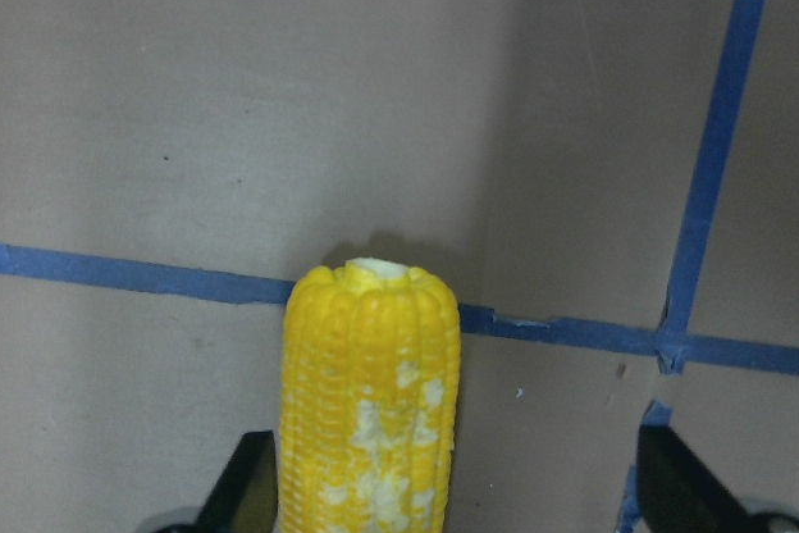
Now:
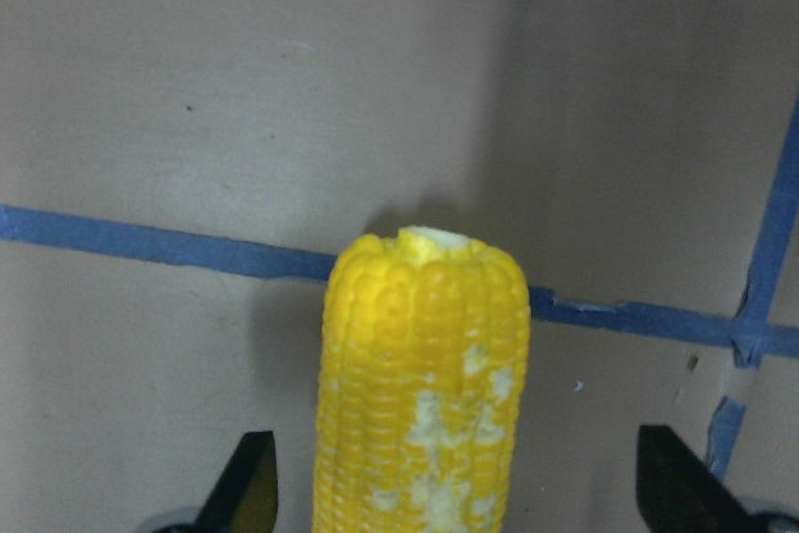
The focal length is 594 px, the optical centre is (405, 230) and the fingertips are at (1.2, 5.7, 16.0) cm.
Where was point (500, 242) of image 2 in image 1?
[440, 269]
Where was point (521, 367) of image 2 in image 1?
[452, 378]
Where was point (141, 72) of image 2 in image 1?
[122, 128]
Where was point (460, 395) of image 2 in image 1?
[395, 404]
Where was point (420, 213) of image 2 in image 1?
[372, 244]
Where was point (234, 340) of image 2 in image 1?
[210, 358]
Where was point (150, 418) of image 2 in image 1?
[138, 428]
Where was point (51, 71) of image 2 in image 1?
[44, 129]
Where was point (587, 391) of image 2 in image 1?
[526, 397]
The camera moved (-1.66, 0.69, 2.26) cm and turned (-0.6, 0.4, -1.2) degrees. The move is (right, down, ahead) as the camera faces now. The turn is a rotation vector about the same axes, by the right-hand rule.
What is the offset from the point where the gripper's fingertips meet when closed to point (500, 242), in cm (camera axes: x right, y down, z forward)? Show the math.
In image 1: (440, 269)
Lens distortion: small
Without the rotation = (440, 269) rotated by (0.6, -0.4, 1.2) degrees = (435, 263)
Disparity in x = 435 - 500 = -65 px
Pixels from centre = 435 - 405 = 30 px
Depth = (focal length * move right - pixels from centre * move ahead) / disparity = (594 * (-1.66) - 30 * 2.26) / (-65) = (-986.04 - 67.8) / (-65) = -1053.84 / (-65) = 16.2 cm
Right of the camera = (x - centre x) * depth / focal length = (500 - 405) * 16.2 / 594 = 2.6 cm
Down from the camera = (y - centre y) * depth / focal length = (242 - 230) * 16.2 / 594 = 0.3 cm
Offset = (right, down, depth) - fingertips = (2.6, 0.3, 16.2) - (1.2, 5.7, 16.0) = (1.4, -5.4, 0.2) cm
Between the fingers? no
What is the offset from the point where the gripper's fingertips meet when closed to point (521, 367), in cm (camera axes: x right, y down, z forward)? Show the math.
In image 1: (452, 378)
Lens distortion: small
Without the rotation = (452, 378) rotated by (0.6, -0.4, 1.2) degrees = (445, 372)
Disparity in x = 445 - 521 = -76 px
Pixels from centre = 445 - 405 = 40 px
Depth = (focal length * move right - pixels from centre * move ahead) / disparity = (594 * (-1.66) - 40 * 2.26) / (-76) = (-986.04 - 90.4) / (-76) = -1076.44 / (-76) = 14.2 cm
Right of the camera = (x - centre x) * depth / focal length = (521 - 405) * 14.2 / 594 = 2.8 cm
Down from the camera = (y - centre y) * depth / focal length = (367 - 230) * 14.2 / 594 = 3.3 cm
Offset = (right, down, depth) - fingertips = (2.8, 3.3, 14.2) - (1.2, 5.7, 16.0) = (1.6, -2.4, -1.8) cm
Between the fingers? no
